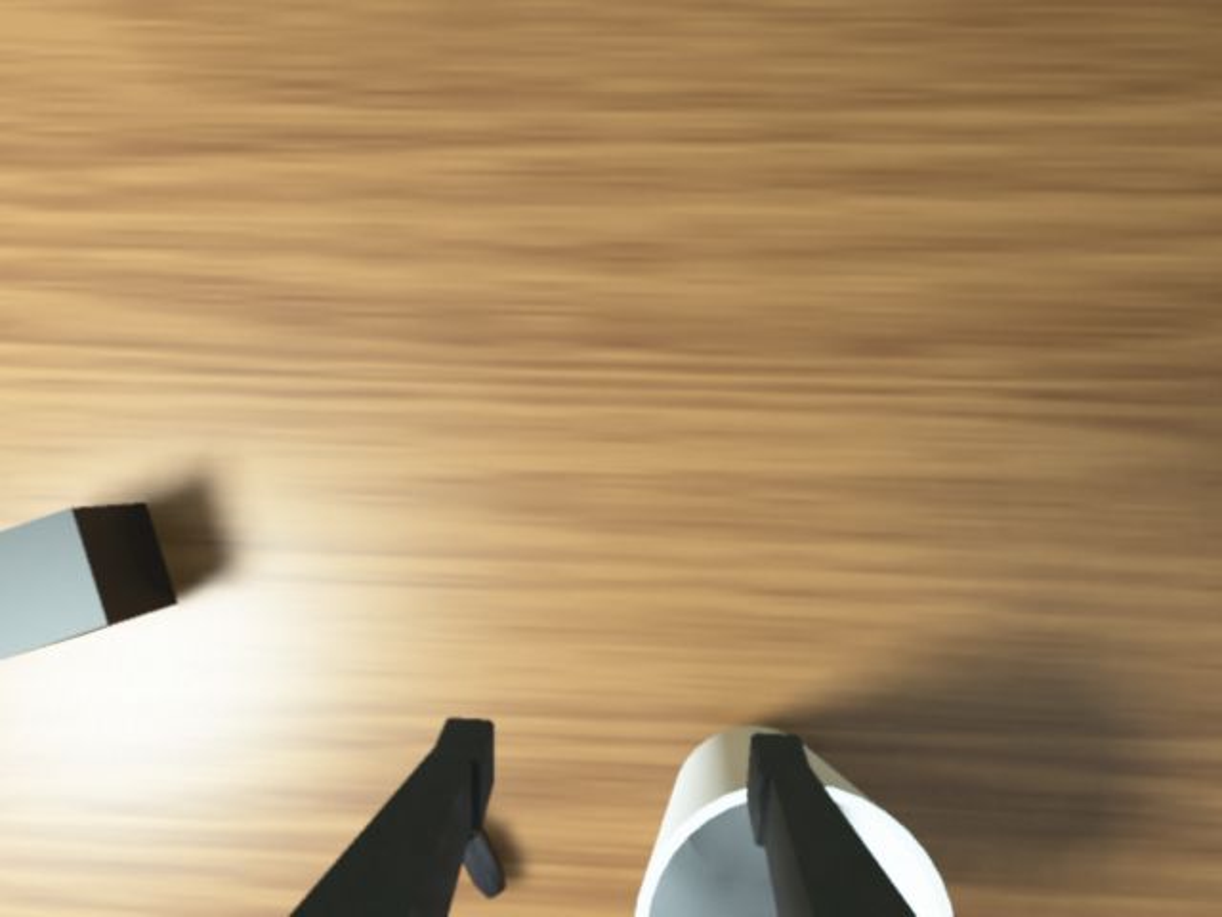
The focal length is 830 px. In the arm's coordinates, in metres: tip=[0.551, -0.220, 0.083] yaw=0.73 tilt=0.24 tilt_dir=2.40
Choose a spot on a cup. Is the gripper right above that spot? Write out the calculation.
Cup: at (730, 854)
Going straight down, the gripper lands at: (635, 630)
Gap right in the picture ~ 0.038 m
Gap up in the picture ~ -0.077 m
Picture right, in the arm's axes = (cos(yaw), sin(yaw)) = (cos(0.73), sin(0.73)) = (0.745, 0.667)
Picture up, in the arm's axes = (-sin(yaw), cos(yaw)) = (-0.667, 0.745)
Move = gap right * picture right + gap up * picture up = 0.038 * (0.745, 0.667) + (-0.077) * (-0.667, 0.745) = (0.080, -0.032) m
Target = tip + move = (0.551, -0.220) + (0.080, -0.032) = (0.631, -0.252) m
Length of the move = sqrt(0.080**2 + (-0.032)**2) = 0.086 m
Lined up (within 0.02 m)? 0.086 >= 0.02, so no
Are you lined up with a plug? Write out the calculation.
Plug: at (484, 866)
Going straight down, the gripper lands at: (635, 630)
Gap right in the picture ~ -0.050 m
Gap up in the picture ~ -0.083 m
Picture right, in the arm's axes = (cos(yaw), sin(yaw)) = (cos(0.73), sin(0.73)) = (0.745, 0.667)
Picture up, in the arm's axes = (-sin(yaw), cos(yaw)) = (-0.667, 0.745)
Move = gap right * picture right + gap up * picture up = -0.050 * (0.745, 0.667) + (-0.083) * (-0.667, 0.745) = (0.018, -0.095) m
Target = tip + move = (0.551, -0.220) + (0.018, -0.095) = (0.569, -0.315) m
Length of the move = sqrt(0.018**2 + (-0.095)**2) = 0.097 m
Lined up (within 0.02 m)? 0.097 >= 0.02, so no
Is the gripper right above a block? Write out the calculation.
Block: at (79, 575)
Going straight down, the gripper lands at: (635, 630)
Gap right in the picture ~ -0.182 m
Gap up in the picture ~ 0.018 m
Picture right, in the arm's axes = (cos(yaw), sin(yaw)) = (cos(0.73), sin(0.73)) = (0.745, 0.667)
Picture up, in the arm's axes = (-sin(yaw), cos(yaw)) = (-0.667, 0.745)
Move = gap right * picture right + gap up * picture up = -0.182 * (0.745, 0.667) + 0.018 * (-0.667, 0.745) = (-0.148, -0.108) m
Target = tip + move = (0.551, -0.220) + (-0.148, -0.108) = (0.403, -0.328) m
Length of the move = sqrt((-0.148)**2 + (-0.108)**2) = 0.183 m
Lined up (within 0.02 m)? 0.183 >= 0.02, so no
